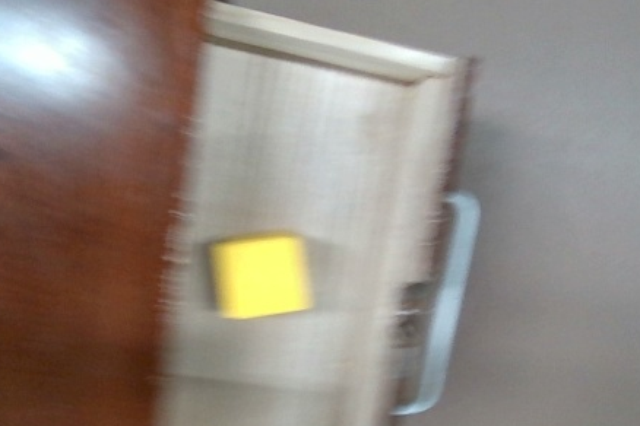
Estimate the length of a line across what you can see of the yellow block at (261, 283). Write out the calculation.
Physical size: about 5.1 cm
Opposite edges: (255, 235), (266, 315)
Apparent size = sqrt((266 - 255)^2 + (315 - 235)^2) = 81 px
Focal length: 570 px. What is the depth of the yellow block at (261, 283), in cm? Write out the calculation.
Distance from the camera = focal length * physical size / apparent size = 570 * 5.1 / 81 = 35.9 cm
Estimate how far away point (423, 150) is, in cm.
37.4
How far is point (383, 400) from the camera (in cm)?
39.9
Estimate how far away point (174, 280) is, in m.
0.318
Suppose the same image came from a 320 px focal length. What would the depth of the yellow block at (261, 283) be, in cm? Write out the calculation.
Distance from the camera = focal length * physical size / apparent size = 320 * 5.1 / 81 = 20.1 cm
